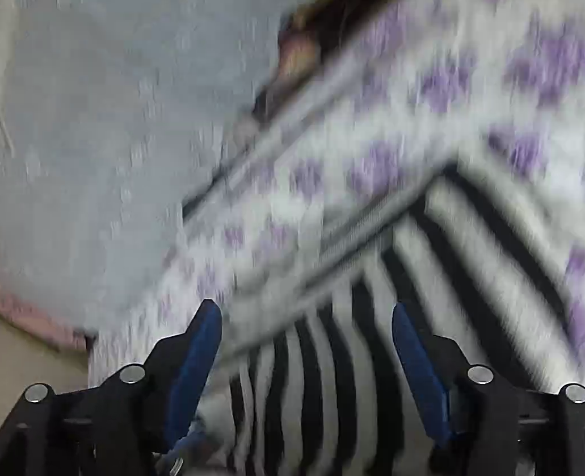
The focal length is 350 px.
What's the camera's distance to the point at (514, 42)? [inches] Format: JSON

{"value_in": 6.8}

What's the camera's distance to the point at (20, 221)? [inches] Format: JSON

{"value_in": 30.1}

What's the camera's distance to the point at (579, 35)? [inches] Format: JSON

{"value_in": 5.1}

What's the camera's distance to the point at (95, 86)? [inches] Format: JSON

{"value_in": 20.8}

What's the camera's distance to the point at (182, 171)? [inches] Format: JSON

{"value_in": 26.0}

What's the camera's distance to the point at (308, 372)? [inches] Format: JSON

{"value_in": 8.3}

